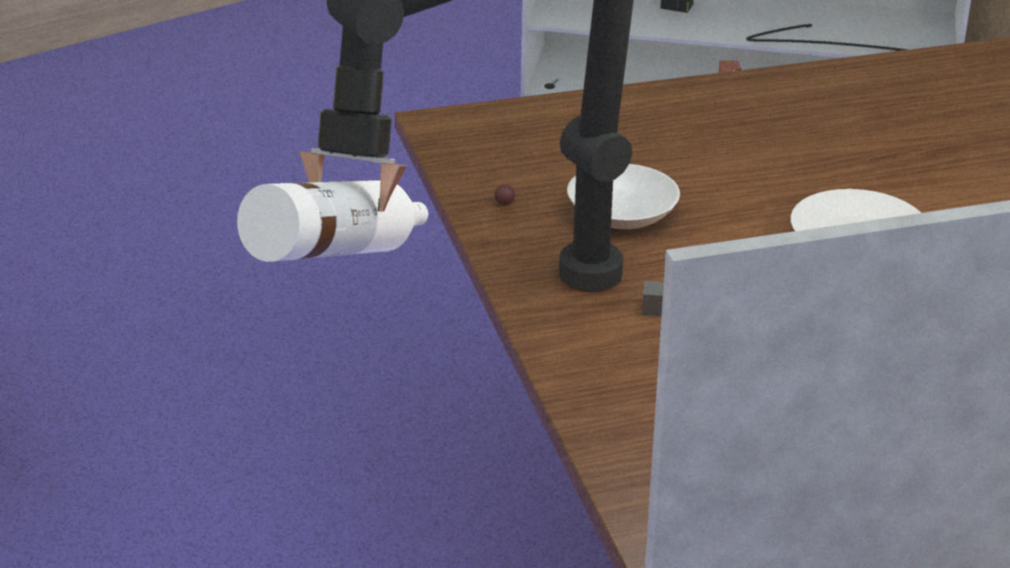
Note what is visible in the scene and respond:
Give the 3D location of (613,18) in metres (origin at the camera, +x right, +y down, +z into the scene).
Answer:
(0.134, -0.328, 2.351)

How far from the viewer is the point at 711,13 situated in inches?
158.13

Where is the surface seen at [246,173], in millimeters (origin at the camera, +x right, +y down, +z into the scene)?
(-554, -238, 4077)

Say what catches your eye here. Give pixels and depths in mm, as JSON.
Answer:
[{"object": "ball", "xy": [504, 194], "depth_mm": 2712}, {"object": "bottle", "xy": [324, 220], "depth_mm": 2172}]

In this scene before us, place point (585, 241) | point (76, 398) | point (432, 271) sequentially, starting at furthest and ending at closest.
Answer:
point (432, 271), point (76, 398), point (585, 241)

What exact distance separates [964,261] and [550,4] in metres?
2.30

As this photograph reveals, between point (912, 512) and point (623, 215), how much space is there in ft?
2.67

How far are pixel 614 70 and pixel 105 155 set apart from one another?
201.8cm

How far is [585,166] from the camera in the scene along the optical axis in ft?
8.02

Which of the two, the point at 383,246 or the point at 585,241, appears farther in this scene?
the point at 585,241

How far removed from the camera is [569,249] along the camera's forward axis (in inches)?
100.99

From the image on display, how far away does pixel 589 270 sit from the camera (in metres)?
2.52

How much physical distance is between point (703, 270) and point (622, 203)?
3.205 feet

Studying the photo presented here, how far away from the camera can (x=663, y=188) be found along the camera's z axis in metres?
2.73

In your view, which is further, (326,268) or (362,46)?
(326,268)

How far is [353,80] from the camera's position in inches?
88.07

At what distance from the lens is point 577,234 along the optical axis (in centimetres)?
252.2

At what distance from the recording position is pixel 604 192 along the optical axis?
248.0 centimetres
